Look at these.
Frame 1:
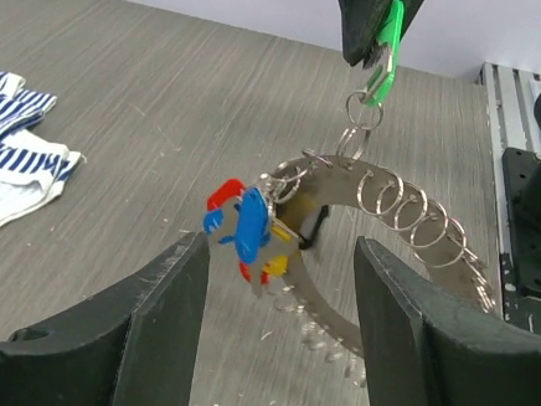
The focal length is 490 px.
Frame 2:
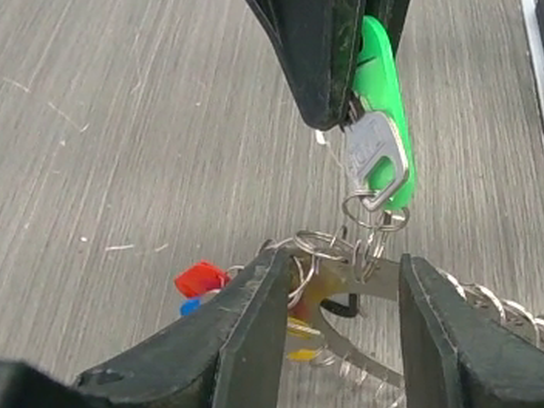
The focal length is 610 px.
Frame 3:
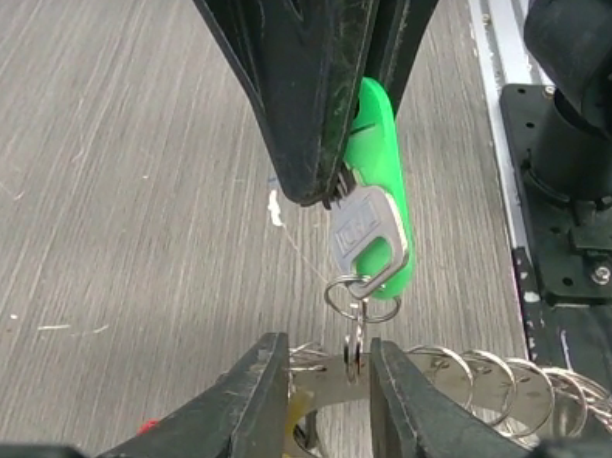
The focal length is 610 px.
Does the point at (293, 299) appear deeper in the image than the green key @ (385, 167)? Yes.
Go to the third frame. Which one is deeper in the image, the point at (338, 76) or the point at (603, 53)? The point at (603, 53).
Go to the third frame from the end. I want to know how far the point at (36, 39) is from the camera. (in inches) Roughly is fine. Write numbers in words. Twenty-four inches.
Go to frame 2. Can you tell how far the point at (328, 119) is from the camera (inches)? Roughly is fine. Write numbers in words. Six inches.
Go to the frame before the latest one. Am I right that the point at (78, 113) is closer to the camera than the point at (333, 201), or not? No.
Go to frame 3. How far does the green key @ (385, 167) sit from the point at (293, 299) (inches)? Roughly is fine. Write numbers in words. Nine inches.
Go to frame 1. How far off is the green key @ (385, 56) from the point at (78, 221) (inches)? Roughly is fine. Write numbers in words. Twelve inches.
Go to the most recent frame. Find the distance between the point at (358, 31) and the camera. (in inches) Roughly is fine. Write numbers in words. Five inches.
